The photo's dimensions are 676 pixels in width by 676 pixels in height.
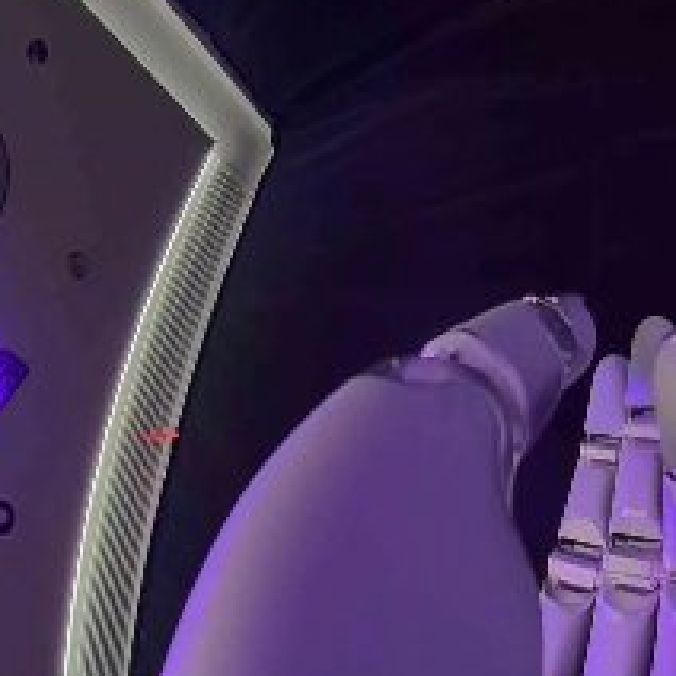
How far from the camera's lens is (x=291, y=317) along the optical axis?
1.349 meters

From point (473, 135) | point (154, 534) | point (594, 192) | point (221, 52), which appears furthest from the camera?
point (221, 52)

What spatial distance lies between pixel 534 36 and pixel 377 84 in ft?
2.048

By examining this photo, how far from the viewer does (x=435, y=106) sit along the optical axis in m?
1.270

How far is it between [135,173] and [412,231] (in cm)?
142.1

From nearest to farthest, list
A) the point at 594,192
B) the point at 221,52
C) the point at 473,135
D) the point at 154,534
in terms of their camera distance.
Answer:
the point at 594,192
the point at 473,135
the point at 154,534
the point at 221,52

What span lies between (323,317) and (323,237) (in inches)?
10.27

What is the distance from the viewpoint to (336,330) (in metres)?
1.167

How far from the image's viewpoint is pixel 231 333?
1605 millimetres

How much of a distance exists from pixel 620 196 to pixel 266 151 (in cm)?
171.4

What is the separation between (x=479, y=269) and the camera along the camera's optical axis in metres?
0.901

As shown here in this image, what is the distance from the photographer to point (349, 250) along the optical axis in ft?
4.151

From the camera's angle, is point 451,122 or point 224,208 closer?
point 451,122

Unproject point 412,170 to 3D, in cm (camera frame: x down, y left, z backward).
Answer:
(-37.9, -19.0, -120.9)

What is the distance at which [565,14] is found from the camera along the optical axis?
1.064m

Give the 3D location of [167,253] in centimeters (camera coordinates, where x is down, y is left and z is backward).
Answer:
(-29.9, 72.2, -185.1)

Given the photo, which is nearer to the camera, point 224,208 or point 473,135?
point 473,135

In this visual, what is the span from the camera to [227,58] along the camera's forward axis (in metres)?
2.142

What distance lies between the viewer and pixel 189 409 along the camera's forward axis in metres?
1.646

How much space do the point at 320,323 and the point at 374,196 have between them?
0.339m

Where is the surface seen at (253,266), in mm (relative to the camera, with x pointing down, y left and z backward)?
(-217, 319, -1679)

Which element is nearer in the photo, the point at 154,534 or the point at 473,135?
the point at 473,135

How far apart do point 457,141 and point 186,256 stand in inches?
47.25
